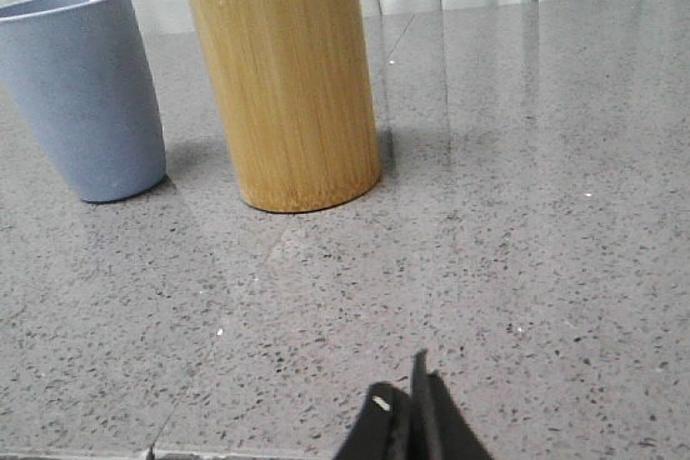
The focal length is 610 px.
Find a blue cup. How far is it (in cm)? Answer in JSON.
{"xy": [76, 76], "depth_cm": 31.4}
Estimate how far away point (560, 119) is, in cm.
39.0
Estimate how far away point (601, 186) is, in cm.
30.7
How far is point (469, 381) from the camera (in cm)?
20.4
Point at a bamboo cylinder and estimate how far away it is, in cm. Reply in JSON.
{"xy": [281, 35], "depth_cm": 27.8}
